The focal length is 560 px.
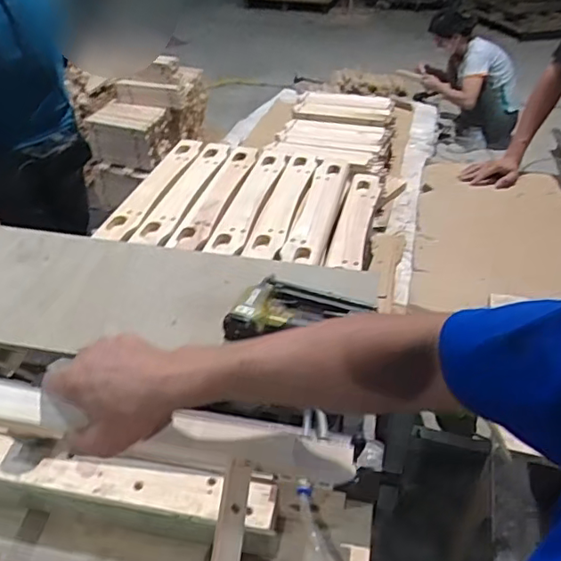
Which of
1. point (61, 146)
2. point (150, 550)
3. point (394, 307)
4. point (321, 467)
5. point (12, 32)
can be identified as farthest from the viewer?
point (61, 146)

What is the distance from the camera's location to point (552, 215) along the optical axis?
1297 mm

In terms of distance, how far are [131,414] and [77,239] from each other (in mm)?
625

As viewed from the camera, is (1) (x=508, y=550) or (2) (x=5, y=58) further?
(2) (x=5, y=58)

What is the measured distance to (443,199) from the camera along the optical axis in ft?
4.50

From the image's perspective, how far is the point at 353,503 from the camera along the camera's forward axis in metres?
0.73

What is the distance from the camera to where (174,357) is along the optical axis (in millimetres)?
503

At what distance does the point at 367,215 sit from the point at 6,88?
0.98m

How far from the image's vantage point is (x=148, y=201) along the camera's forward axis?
1177 mm

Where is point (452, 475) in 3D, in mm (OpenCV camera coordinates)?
(490, 556, 1601)

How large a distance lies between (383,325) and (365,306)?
1.139 ft

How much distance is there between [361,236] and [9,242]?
0.66 m

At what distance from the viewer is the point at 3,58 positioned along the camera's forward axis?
1.37 meters

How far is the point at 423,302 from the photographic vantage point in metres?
1.10

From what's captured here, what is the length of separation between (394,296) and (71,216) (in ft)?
3.83

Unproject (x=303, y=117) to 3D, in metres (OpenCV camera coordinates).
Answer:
(0.066, -0.472, 1.633)

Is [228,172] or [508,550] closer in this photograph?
[508,550]

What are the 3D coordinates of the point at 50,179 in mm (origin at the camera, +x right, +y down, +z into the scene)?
(-696, -306, 1702)

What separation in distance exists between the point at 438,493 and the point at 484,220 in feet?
2.63

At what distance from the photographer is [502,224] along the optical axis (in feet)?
4.20

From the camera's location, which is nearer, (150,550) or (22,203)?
(150,550)

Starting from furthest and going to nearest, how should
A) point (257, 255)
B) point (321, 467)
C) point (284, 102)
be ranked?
point (284, 102) → point (257, 255) → point (321, 467)

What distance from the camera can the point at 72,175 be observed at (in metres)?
1.74
